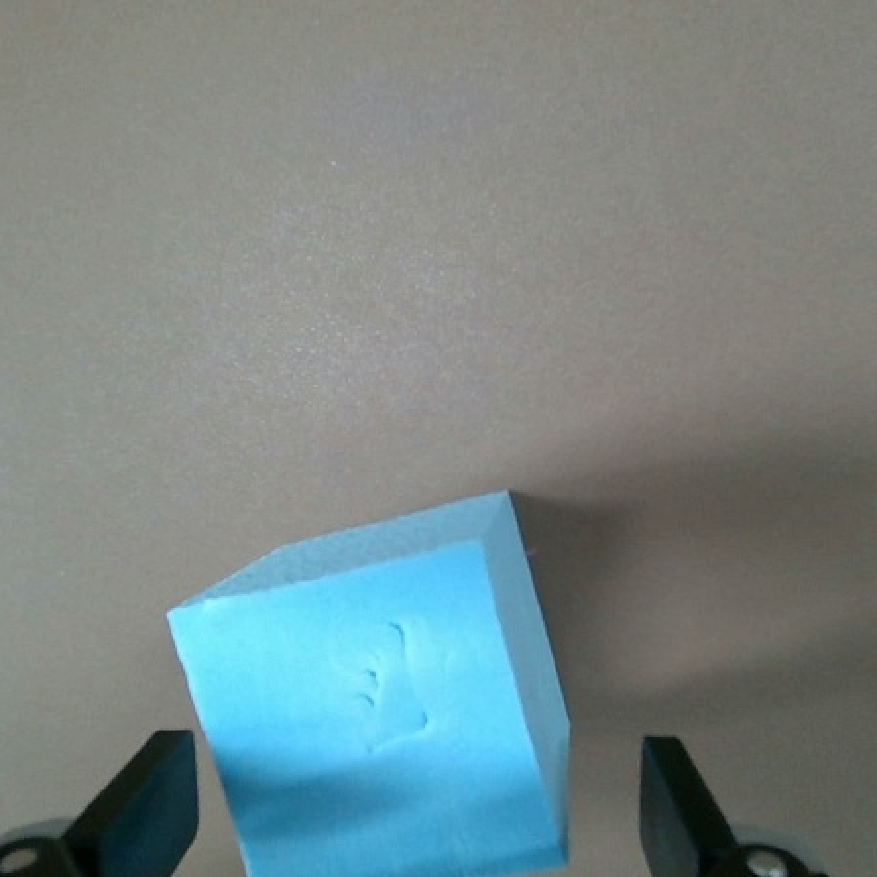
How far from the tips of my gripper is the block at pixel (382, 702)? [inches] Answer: Around 1.9 inches to the block at pixel (382, 702).
